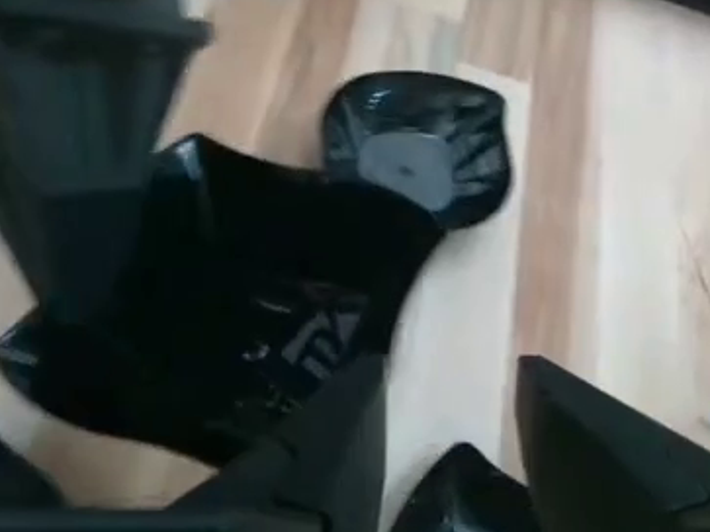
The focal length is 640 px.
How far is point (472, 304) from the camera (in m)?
0.292
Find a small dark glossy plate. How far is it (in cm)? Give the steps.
Pixel: (415, 139)
Edge pixels: (331, 97), (511, 178)
Apparent size = √((511 − 331)² + (178 − 97)²) = 197 px
Physical size ≈ 9.1 cm
Depth = focal length × physical size / apparent size = 640 × 9.1 / 197 = 29.6 cm
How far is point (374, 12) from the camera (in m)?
0.348
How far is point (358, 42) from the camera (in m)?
0.337
